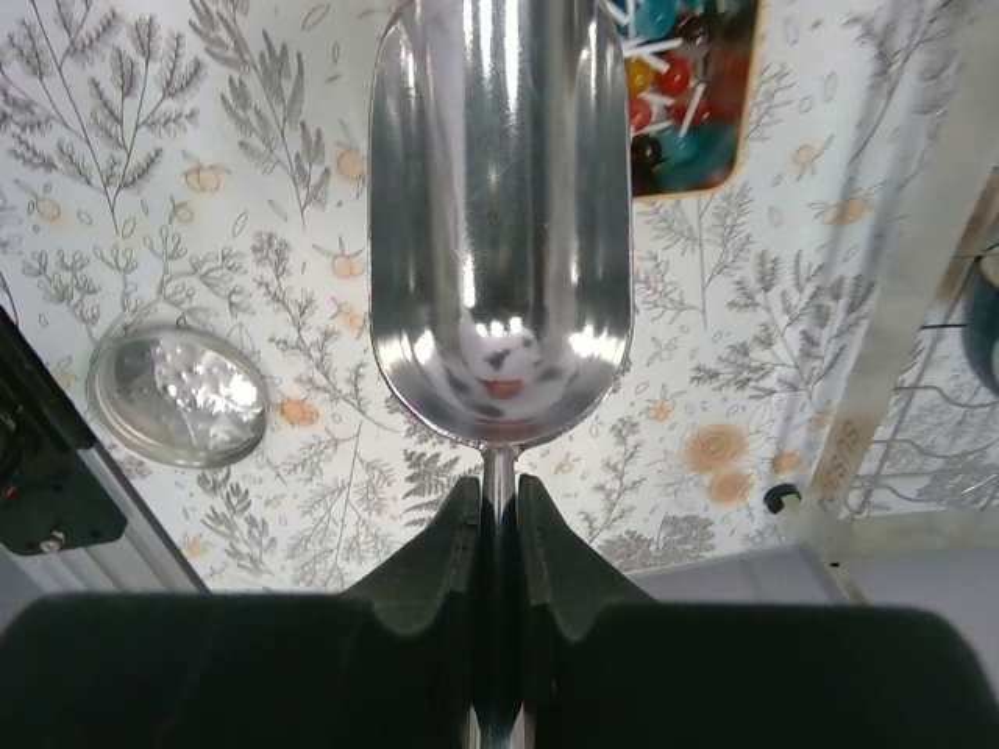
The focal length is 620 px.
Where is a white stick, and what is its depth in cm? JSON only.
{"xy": [698, 92], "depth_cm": 24.2}
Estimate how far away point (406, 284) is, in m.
0.126
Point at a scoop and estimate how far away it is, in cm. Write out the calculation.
Pixel: (501, 230)
Opposite edges: (370, 264), (629, 261)
Size in pixels = sqrt((629 - 370)^2 + (264 - 261)^2) = 259 px
True size: about 5.4 cm
Distance = focal length * true size / size in pixels = 620 * 5.4 / 259 = 12.9 cm
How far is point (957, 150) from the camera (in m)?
0.225
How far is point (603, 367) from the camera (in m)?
0.131
